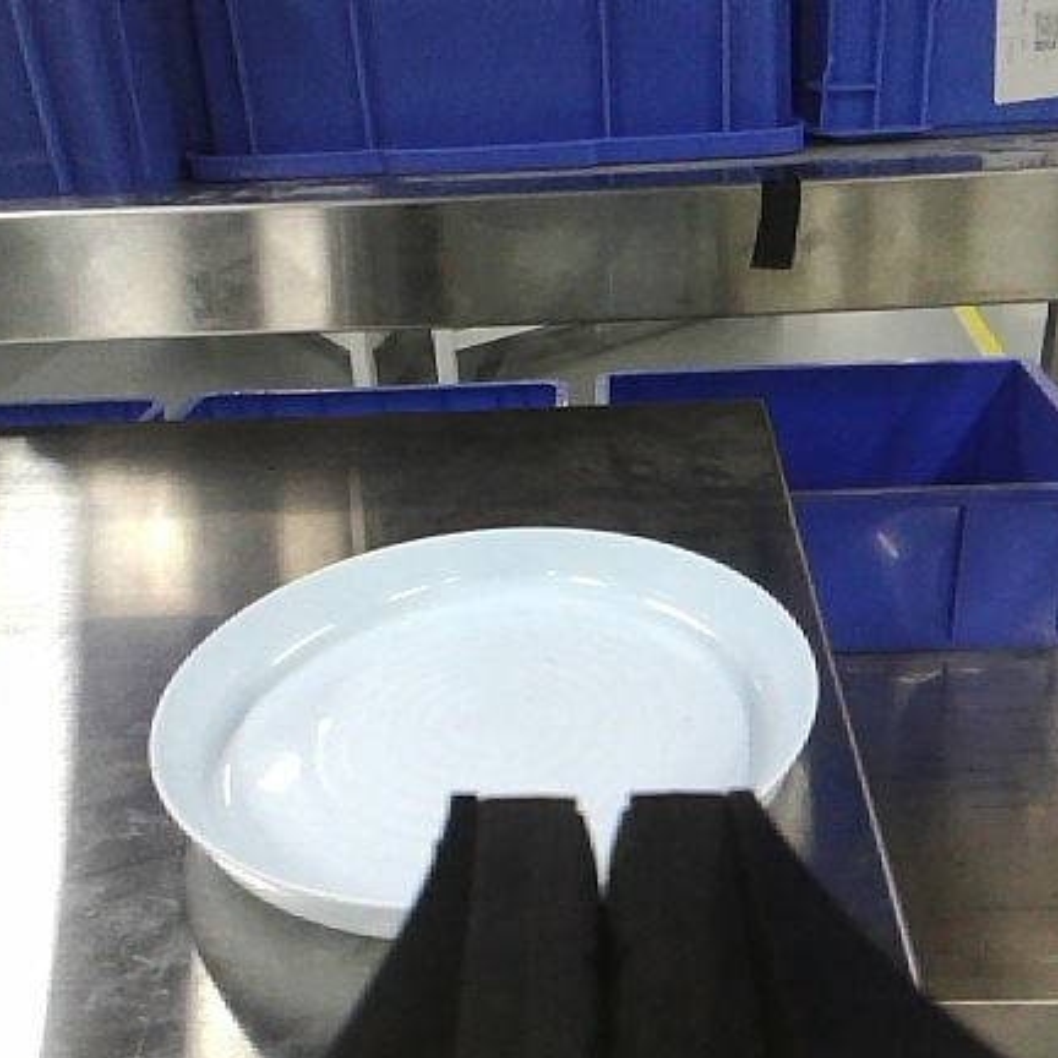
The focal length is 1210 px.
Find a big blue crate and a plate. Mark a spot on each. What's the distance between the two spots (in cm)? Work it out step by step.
Big blue crate: pixel (322, 86), depth ≈ 67.4 cm
Plate: pixel (601, 667), depth ≈ 38.7 cm
Offset across the image ≈ 32.9 cm
Depth offset = 67.4 - 38.7 = 28.7 cm
Total distance = √(offset across the image² + depth offset²) = √(32.9² + 28.7²) = 43.7 cm
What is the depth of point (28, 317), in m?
0.58
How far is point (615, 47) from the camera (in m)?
0.65
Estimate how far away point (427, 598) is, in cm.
41.4
